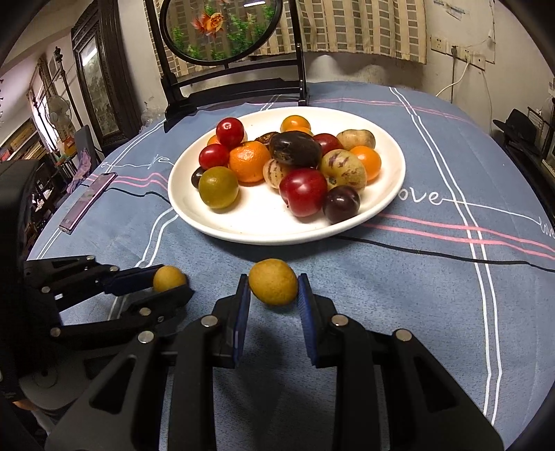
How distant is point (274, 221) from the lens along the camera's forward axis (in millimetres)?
181

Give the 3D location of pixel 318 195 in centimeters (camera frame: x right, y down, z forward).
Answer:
(3.2, -2.3, 15.5)

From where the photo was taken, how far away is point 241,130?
0.198 meters

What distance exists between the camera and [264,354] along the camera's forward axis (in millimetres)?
114

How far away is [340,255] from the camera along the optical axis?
0.494ft

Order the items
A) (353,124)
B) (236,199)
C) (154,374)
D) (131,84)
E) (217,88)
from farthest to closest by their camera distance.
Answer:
(131,84), (217,88), (353,124), (236,199), (154,374)

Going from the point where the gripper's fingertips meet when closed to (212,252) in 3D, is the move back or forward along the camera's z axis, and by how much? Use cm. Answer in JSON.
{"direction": "forward", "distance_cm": 4.4}

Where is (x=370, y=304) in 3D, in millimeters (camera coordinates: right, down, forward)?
(62, 50, 122)

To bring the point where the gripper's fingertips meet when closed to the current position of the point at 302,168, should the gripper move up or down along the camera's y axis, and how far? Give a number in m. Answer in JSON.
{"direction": "up", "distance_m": 0.082}

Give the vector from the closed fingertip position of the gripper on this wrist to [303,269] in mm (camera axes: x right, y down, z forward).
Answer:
(20, -6, 21)

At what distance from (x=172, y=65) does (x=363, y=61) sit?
1.041 metres

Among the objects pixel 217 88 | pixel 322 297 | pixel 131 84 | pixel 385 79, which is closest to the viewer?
pixel 322 297

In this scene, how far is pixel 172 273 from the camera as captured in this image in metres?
0.146

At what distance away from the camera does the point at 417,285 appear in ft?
0.398

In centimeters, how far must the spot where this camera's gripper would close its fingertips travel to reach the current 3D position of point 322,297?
4.1

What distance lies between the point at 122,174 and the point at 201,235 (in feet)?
0.908

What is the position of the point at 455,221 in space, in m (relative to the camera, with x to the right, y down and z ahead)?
(0.167, -0.004, 0.144)

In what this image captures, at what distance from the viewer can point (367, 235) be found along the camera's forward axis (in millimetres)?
157

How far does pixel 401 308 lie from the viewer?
0.115 meters

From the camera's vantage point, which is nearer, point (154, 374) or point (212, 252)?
point (154, 374)

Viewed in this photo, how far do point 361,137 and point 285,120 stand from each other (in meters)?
0.104

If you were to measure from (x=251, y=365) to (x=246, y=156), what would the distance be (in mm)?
176

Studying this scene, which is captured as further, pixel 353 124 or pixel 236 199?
pixel 353 124

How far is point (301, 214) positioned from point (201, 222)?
0.268ft

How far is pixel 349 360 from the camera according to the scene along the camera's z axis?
0.178ft

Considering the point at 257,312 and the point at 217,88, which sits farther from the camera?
the point at 217,88

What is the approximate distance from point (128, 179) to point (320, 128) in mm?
321
